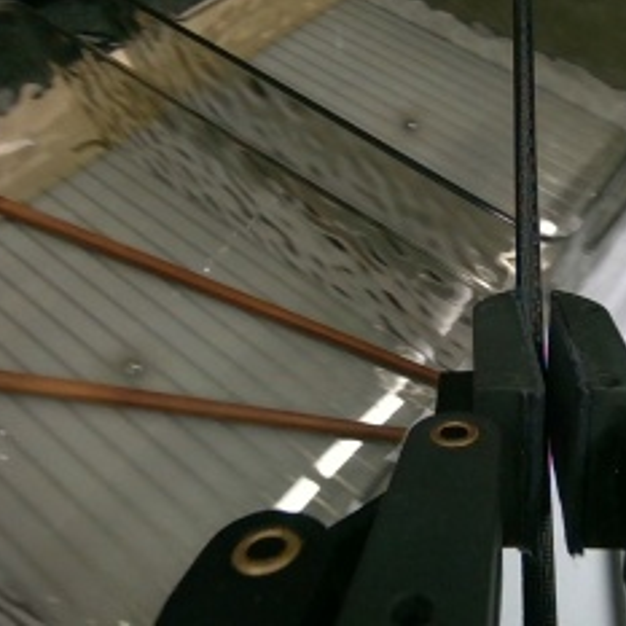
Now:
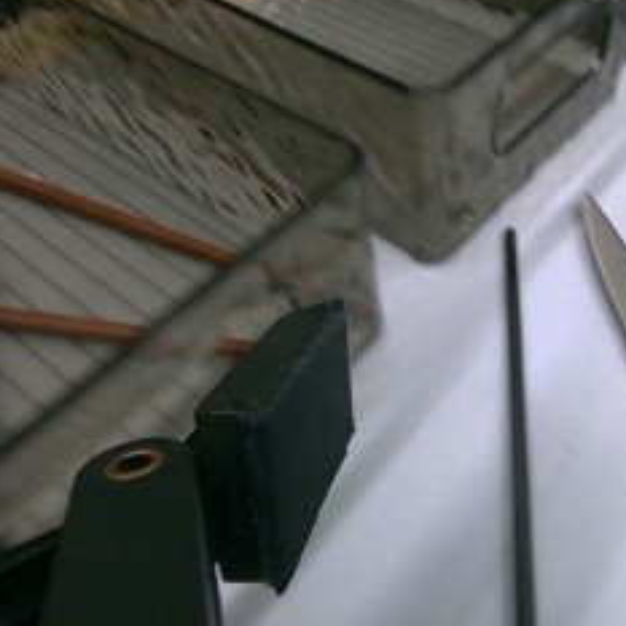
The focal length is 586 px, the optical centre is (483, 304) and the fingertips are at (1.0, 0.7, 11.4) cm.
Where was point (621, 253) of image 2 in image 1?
out of view
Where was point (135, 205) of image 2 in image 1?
[254, 284]
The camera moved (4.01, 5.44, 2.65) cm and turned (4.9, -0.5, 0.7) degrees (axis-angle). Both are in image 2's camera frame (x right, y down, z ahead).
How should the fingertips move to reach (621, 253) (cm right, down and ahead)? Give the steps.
Match in image 1: out of view, so can't triangulate
Depth by eye: about 22.5 cm
Right of the camera = (x - centre x) * depth / focal length = (621 - 483) * 22.5 / 586 = 5.3 cm
Down from the camera = (y - centre y) * depth / focal length = (253 - 304) * 22.5 / 586 = -2.0 cm
Offset = (right, down, depth) - fingertips = (5.3, -2.0, 22.5) - (1.0, 0.7, 11.4) = (4.3, -2.7, 11.1) cm
Between the fingers? no
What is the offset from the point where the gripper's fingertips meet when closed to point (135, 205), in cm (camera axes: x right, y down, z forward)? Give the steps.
Match in image 1: (254, 284)
Lens distortion: small
Corrected for the turn = (254, 284) rotated by (-4.9, 0.5, -0.7) degrees = (260, 337)
Parallax in y = 337 - 205 = 132 px
Pixels from centre = 337 - 304 = 33 px
Depth = (focal length * move down - pixels from centre * move ahead) / parallax = (586 * 5.44 - 33 * 2.65) / 132 = (3187.84 - 87.45) / 132 = 3100.39 / 132 = 23.5 cm
Right of the camera = (x - centre x) * depth / focal length = (135 - 483) * 23.5 / 586 = -14.0 cm
Down from the camera = (y - centre y) * depth / focal length = (205 - 304) * 23.5 / 586 = -4.0 cm
Offset = (right, down, depth) - fingertips = (-14.0, -4.0, 23.5) - (1.0, 0.7, 11.4) = (-15.0, -4.7, 12.1) cm
Between the fingers? no
